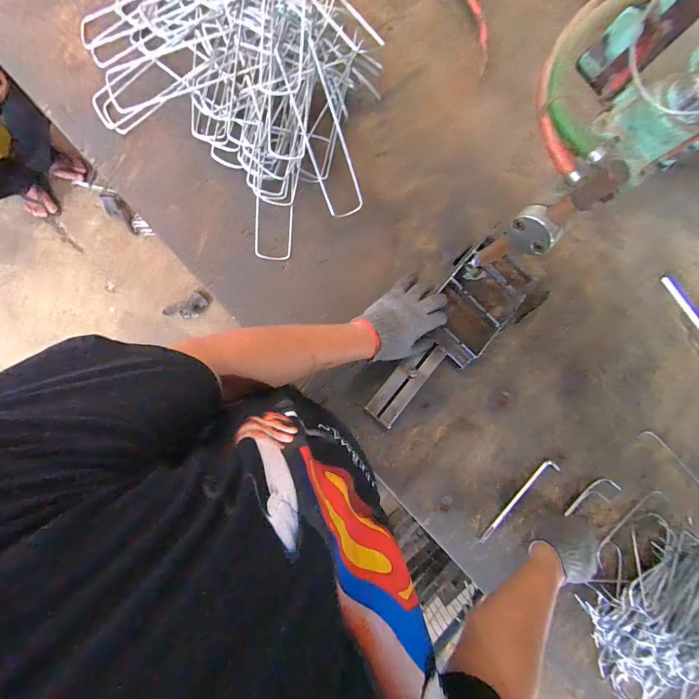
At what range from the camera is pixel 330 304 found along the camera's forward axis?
0.576m

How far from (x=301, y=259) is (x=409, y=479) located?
0.428m

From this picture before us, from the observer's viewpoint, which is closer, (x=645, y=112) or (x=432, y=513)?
(x=645, y=112)

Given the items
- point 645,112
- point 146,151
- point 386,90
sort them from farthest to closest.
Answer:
point 386,90 → point 146,151 → point 645,112

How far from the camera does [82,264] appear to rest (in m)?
1.407

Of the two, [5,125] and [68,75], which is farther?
[5,125]

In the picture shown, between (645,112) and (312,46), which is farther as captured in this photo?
(312,46)

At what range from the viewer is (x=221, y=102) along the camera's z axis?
518 mm

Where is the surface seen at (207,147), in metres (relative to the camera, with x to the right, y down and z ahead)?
(-0.239, -0.340, 0.541)

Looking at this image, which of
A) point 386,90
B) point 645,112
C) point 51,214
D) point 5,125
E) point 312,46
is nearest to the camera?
point 645,112

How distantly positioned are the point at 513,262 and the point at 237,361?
54.0 cm

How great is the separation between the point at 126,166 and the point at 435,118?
1.793ft

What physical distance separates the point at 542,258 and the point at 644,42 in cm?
41.8

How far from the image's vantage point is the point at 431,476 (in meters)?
0.565

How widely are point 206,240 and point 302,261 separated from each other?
0.533ft

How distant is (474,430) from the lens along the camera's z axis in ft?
1.912

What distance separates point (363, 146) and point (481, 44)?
308 millimetres

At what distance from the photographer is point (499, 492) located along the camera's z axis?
1.953 feet

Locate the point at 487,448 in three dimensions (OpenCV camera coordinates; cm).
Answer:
(25.3, 18.1, 59.1)

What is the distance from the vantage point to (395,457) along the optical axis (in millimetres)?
559

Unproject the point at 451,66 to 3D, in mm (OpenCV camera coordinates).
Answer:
(194, -538, 612)

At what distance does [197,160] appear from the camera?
1.789 ft

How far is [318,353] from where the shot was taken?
0.418 meters
